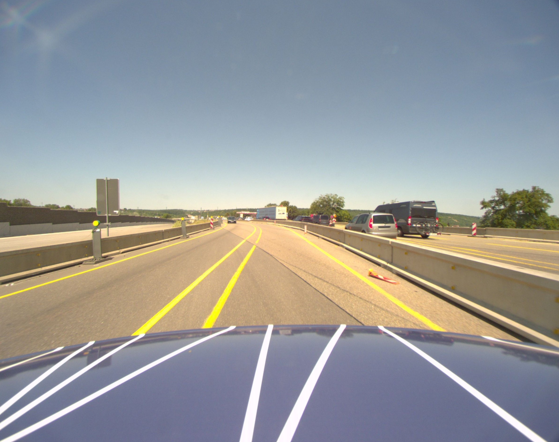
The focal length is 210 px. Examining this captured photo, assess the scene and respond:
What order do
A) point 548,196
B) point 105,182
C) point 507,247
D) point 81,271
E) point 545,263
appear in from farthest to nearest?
point 548,196 → point 507,247 → point 105,182 → point 545,263 → point 81,271

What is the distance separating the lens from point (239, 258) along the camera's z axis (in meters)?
8.10

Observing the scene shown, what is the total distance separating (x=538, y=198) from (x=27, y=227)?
315ft

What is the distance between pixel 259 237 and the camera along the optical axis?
49.7 feet

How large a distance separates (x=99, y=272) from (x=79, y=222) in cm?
6143

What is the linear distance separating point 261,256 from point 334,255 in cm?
292

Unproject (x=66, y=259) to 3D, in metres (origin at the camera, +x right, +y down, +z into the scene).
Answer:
(-6.88, 1.24, 6.63)

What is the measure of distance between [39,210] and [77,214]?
1269cm

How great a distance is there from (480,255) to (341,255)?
528 cm

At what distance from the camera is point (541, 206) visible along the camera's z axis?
44.7 metres

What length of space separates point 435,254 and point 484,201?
61.2 m

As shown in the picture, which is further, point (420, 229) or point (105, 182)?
point (420, 229)

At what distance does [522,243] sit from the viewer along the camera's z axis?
15.0 meters

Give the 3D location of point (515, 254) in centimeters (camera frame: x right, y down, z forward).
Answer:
(932, 134, 894)

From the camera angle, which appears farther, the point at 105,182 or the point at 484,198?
the point at 484,198

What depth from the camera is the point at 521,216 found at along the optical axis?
46.9 metres

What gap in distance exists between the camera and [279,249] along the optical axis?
1029 centimetres

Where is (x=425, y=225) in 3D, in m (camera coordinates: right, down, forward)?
(8.57, 0.29, 13.02)

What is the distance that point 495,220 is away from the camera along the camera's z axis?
50.2 m

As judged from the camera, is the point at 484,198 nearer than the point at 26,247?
No

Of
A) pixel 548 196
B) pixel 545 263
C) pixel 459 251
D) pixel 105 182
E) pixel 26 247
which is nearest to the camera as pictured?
pixel 545 263

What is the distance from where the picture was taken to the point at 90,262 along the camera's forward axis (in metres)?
7.38

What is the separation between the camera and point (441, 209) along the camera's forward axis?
13.9 m
